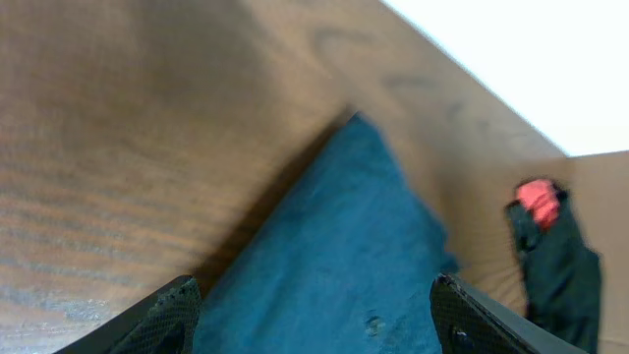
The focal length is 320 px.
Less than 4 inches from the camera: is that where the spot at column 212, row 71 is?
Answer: No
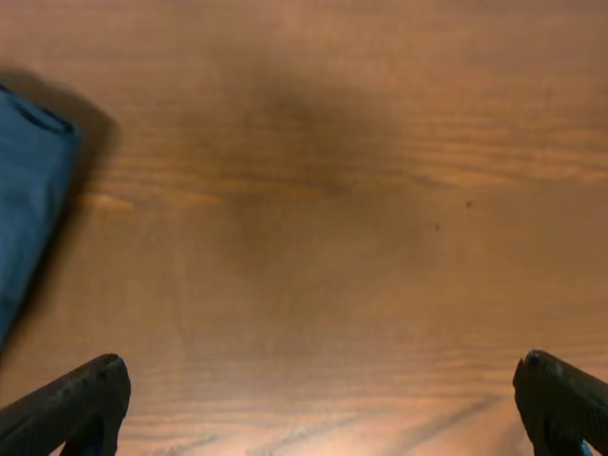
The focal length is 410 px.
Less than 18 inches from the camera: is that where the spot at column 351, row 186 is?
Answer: Yes
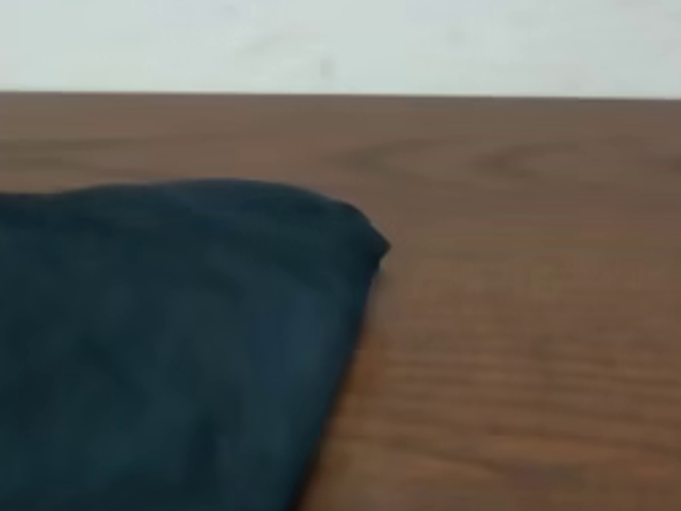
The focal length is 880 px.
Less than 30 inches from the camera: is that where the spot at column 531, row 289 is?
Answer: Yes
